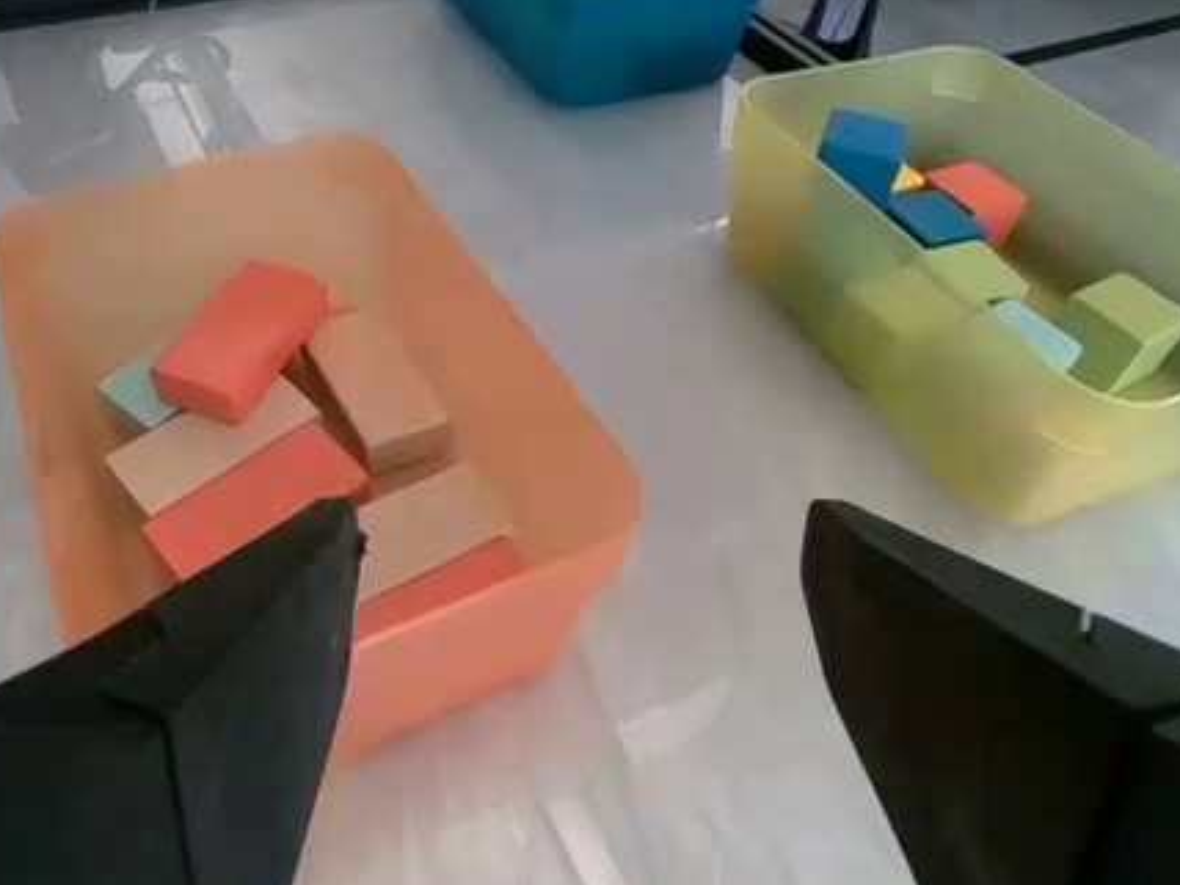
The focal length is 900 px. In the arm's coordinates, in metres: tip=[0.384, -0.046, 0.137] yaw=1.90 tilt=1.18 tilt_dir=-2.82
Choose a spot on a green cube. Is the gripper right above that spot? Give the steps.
Green cube: pixel (1126, 321)
Where the gripper would land: below the picture
Error right in the picture ≈ 0.212 m
Error up in the picture ≈ 0.179 m
Picture right, in the arm's axes = (cos(yaw), sin(yaw)) = (cos(1.90), sin(1.90)) = (-0.323, 0.946)
Picture up, in the arm's axes = (-sin(yaw), cos(yaw)) = (-0.946, -0.323)
Move = error right × picture right + error up × picture up = 0.212 × (-0.323, 0.946) + 0.179 × (-0.946, -0.323) = (-0.238, 0.143) m
New position = tip + move = (0.384, -0.046) + (-0.238, 0.143) = (0.146, 0.097) m
Distance to move = √((-0.238)² + 0.143²) = 0.278 m
Lined up (within 0.02 m)? 0.278 ≥ 0.02, so no
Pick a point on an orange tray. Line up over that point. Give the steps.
Orange tray: pixel (108, 252)
Where the gripper would land: below the picture
Error right in the picture ≈ -0.131 m
Error up in the picture ≈ 0.173 m
Picture right, in the arm's axes = (cos(yaw), sin(yaw)) = (cos(1.90), sin(1.90)) = (-0.323, 0.946)
Picture up, in the arm's axes = (-sin(yaw), cos(yaw)) = (-0.946, -0.323)
Move = error right × picture right + error up × picture up = -0.131 × (-0.323, 0.946) + 0.173 × (-0.946, -0.323) = (-0.121, -0.180) m
New position = tip + move = (0.384, -0.046) + (-0.121, -0.180) = (0.263, -0.226) m
Distance to move = √((-0.121)² + (-0.180)²) = 0.217 m
Lined up already (within 0.02 m)? 0.217 ≥ 0.02, so no
